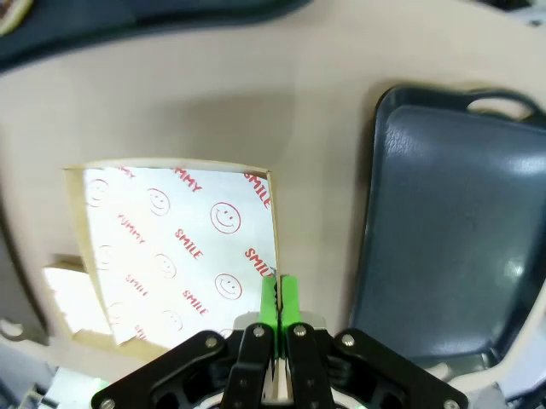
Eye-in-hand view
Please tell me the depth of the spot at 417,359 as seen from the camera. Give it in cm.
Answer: 38.5 cm
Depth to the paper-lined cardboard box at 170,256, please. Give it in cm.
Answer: 15.5 cm
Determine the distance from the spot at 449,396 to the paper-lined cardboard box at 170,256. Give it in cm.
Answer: 13.9 cm
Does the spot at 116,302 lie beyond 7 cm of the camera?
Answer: yes
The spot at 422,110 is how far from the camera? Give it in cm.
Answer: 25.8 cm
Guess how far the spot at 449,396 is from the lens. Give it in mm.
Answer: 65 mm
